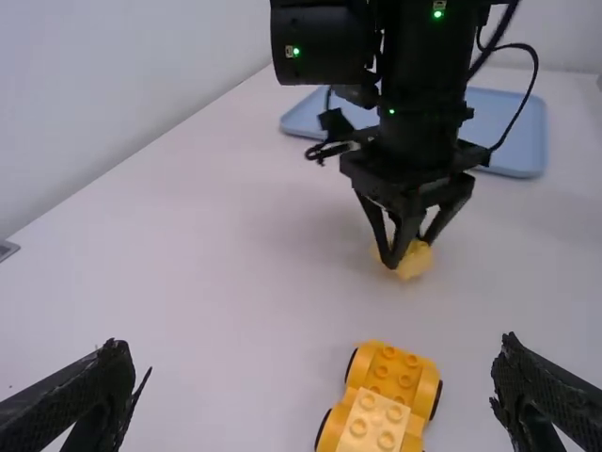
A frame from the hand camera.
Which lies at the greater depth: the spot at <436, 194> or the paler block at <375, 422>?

The spot at <436, 194>

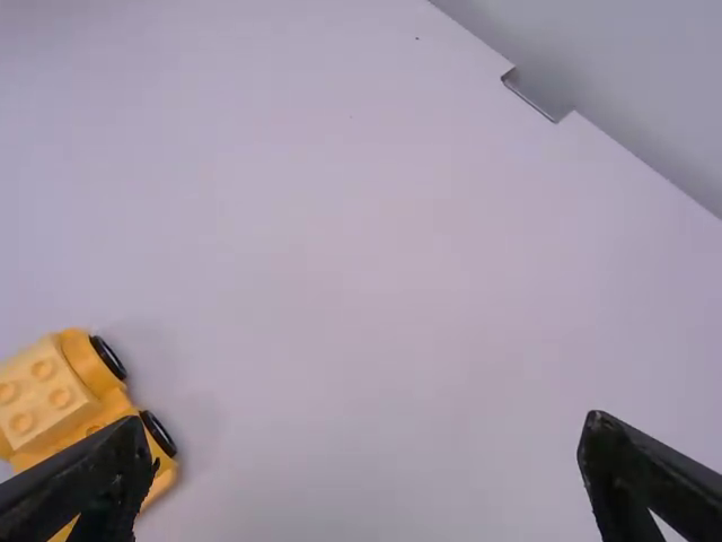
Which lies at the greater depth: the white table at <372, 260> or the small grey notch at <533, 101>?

The small grey notch

